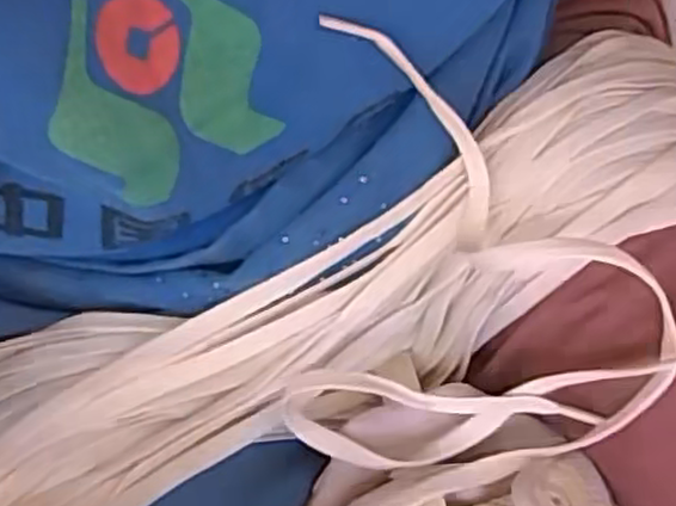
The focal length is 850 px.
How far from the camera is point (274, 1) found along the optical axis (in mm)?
251

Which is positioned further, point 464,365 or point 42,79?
point 464,365

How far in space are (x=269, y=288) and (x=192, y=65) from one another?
0.261 feet

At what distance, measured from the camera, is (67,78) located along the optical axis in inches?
8.71

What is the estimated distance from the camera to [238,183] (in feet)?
0.89

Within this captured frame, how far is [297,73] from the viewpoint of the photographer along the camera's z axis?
265 millimetres

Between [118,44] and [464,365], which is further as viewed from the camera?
[464,365]

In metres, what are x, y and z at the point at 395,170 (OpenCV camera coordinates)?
(0.020, -0.028, 0.292)

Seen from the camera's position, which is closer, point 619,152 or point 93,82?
point 93,82

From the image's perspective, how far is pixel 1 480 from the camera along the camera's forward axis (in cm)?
27.7

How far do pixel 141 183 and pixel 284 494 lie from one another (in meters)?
0.13

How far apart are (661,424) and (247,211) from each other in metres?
0.15

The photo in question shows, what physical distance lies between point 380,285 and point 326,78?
0.07 meters

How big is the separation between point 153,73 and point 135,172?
0.03 m

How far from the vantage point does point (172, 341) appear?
289 mm

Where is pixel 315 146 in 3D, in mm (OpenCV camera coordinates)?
(-7, -34, 279)

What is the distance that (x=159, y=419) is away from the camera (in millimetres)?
285

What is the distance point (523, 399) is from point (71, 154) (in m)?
0.15

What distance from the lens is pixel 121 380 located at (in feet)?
0.93

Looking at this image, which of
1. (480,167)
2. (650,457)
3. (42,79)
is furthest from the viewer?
(480,167)

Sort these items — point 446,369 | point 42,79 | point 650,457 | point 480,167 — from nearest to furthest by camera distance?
point 42,79, point 650,457, point 480,167, point 446,369

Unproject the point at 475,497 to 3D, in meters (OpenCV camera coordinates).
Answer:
(0.046, 0.081, 0.271)

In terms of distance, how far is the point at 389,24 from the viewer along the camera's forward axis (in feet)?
0.89
